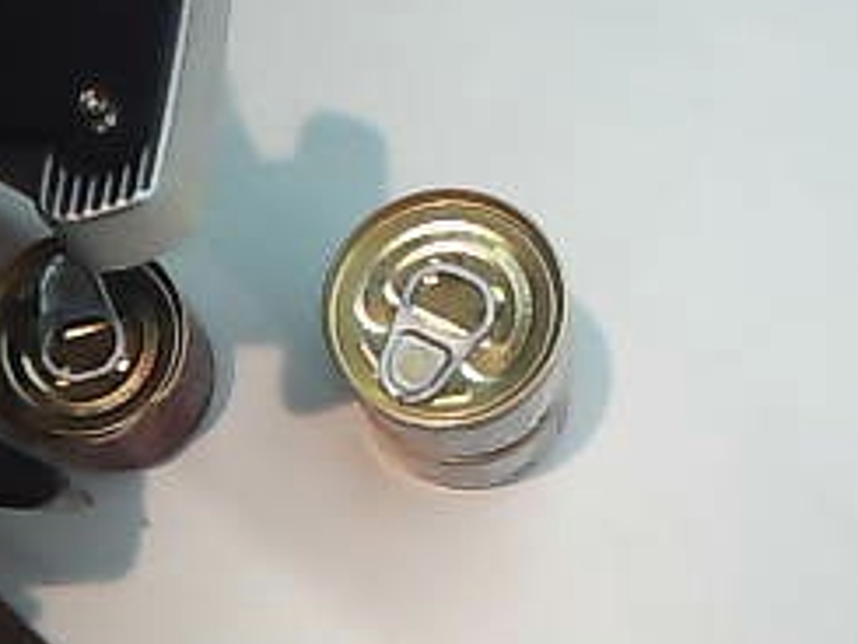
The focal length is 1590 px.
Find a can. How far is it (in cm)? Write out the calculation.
Pixel: (443, 306)
Opposite edges: (327, 339), (565, 339)
Size in the image = 565 - 327 = 238 px
True size ≈ 5.3 cm
Distance from the camera = focal length × true size / size in the image = 1590 × 5.3 / 238 = 35.4 cm
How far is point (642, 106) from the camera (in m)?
0.429
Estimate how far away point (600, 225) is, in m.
0.424
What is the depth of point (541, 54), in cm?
43.5
